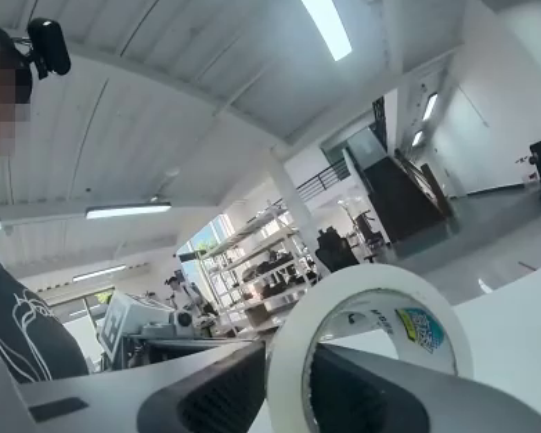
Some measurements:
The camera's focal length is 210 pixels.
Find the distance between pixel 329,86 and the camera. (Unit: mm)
Approx. 2471 millimetres
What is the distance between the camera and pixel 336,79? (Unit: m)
Approx. 2.390 metres
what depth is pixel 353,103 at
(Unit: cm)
Approx. 270.9 centimetres
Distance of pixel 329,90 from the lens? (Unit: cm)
Approx. 255.4 centimetres
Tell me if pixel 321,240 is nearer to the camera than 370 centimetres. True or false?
True
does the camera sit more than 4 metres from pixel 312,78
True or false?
False
